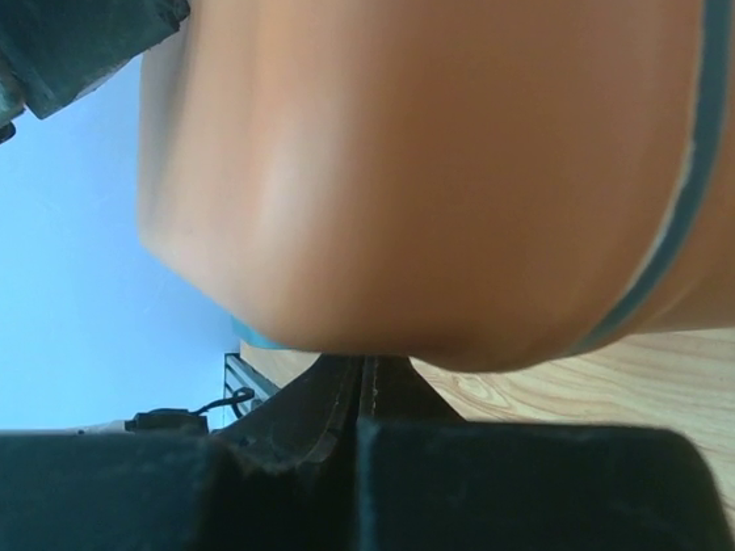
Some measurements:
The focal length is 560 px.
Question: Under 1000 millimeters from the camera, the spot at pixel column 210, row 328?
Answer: yep

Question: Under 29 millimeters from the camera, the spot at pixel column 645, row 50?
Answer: nope

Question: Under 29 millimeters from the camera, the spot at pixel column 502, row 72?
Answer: nope

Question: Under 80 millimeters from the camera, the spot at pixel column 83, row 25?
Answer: nope

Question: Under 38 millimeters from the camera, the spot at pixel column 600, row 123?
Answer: nope

